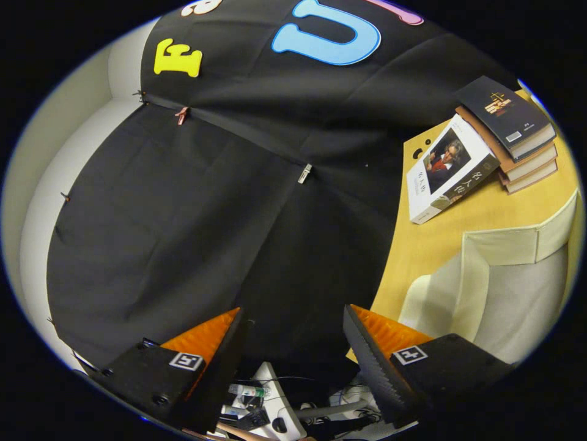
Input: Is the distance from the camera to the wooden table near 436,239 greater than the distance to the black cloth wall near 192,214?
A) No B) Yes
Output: A) No
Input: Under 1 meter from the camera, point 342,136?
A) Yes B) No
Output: A) Yes
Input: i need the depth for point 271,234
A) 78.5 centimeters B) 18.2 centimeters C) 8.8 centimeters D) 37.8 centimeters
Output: A) 78.5 centimeters
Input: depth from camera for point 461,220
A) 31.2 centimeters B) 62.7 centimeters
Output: A) 31.2 centimeters
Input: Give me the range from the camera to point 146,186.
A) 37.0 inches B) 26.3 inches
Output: B) 26.3 inches
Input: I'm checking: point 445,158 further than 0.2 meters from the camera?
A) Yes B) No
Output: A) Yes
